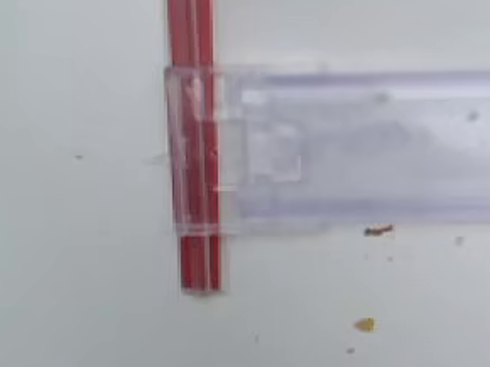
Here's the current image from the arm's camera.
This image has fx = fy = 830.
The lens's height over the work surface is 0.203 m.
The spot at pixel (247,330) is 0.000 m above the work surface.
